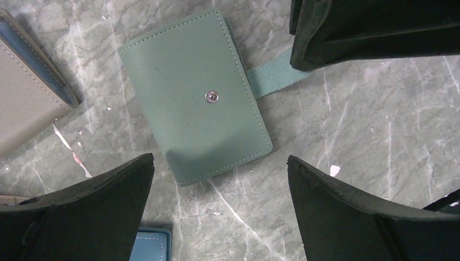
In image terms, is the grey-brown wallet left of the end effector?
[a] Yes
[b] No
[a]
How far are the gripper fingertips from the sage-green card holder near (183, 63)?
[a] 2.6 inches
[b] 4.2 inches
[a]
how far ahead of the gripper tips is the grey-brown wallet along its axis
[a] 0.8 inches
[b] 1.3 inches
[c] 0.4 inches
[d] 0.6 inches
[b]
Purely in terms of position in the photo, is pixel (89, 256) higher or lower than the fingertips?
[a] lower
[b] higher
[a]
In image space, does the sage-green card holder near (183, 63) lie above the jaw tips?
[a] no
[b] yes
[b]
